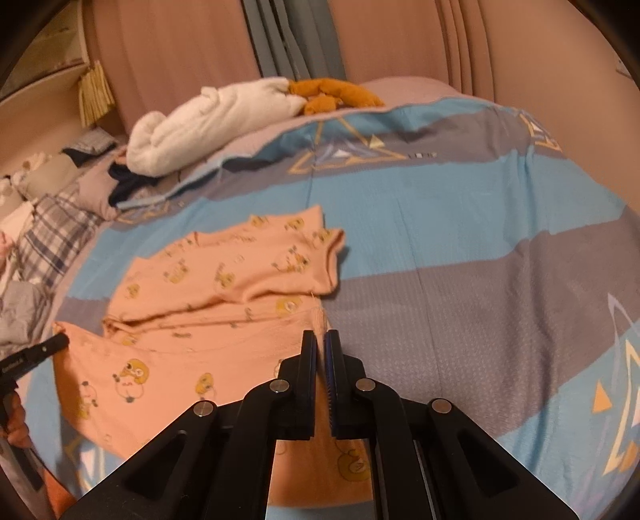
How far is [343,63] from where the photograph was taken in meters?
0.917

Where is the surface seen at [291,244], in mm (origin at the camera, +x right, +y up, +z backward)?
(-34, 36, -292)

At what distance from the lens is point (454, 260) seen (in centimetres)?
22.3

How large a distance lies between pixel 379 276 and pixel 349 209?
133 millimetres

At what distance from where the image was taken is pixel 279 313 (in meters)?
0.224

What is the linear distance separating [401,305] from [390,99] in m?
0.806

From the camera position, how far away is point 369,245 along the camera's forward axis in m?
0.269

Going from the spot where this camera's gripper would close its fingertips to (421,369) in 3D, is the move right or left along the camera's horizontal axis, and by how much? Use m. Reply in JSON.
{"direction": "right", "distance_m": 0.074}

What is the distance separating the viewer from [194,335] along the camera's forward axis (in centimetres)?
22.9

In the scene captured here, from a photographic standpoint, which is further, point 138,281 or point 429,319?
point 138,281

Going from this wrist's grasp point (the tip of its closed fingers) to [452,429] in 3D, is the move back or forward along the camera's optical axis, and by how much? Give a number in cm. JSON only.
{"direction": "back", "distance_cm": 7.7}

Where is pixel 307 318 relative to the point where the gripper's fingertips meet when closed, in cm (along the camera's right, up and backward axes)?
(-1.1, 0.0, -7.7)

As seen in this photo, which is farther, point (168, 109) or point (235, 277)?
point (168, 109)

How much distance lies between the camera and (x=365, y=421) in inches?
2.52

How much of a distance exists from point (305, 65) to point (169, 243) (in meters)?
1.129

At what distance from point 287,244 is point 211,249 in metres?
0.120

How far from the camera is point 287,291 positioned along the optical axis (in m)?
0.238

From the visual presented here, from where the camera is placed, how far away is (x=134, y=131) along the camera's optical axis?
480 millimetres

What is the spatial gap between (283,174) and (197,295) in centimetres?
32.0

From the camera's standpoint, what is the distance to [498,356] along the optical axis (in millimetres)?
145

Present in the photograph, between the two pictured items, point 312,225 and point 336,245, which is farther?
point 312,225

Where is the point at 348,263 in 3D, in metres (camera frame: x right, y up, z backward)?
(0.030, 0.012, -0.256)

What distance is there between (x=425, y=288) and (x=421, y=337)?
0.051 metres

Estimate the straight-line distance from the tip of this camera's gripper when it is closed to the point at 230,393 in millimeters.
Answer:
89

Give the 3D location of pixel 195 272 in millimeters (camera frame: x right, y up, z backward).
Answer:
(-162, 3, -295)

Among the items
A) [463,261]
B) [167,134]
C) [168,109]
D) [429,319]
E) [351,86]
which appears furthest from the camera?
[168,109]

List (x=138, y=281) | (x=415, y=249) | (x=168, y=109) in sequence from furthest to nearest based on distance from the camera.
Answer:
(x=168, y=109), (x=138, y=281), (x=415, y=249)
